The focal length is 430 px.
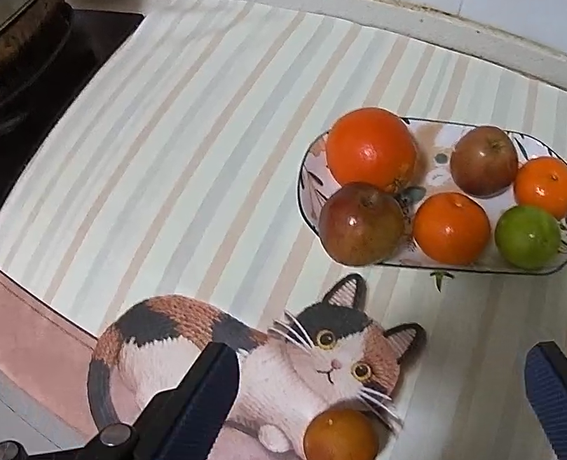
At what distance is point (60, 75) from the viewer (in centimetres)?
53.1

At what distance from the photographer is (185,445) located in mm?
83

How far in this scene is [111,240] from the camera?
411 mm

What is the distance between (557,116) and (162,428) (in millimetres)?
511

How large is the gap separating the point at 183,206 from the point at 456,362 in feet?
0.947

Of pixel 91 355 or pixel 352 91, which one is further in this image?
pixel 352 91

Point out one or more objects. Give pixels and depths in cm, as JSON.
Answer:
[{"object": "striped mat", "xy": [181, 145], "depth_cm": 45.1}, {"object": "green fruit", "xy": [526, 237], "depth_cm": 30.1}, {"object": "small orange", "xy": [340, 444], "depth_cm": 26.4}]

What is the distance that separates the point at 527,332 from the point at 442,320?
7.9cm

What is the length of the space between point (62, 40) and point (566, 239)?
25.62 inches

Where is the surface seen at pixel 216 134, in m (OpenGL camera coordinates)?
(-0.074, 0.101, -0.451)

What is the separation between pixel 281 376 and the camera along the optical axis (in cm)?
33.6

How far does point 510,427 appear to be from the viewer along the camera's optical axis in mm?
288

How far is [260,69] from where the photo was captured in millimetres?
488

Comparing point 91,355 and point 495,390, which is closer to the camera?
point 495,390

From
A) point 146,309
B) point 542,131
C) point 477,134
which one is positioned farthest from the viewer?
point 542,131

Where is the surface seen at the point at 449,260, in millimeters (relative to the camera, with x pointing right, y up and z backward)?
(130, -25, -320)

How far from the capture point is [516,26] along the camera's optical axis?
0.413m

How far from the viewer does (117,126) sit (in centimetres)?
47.6
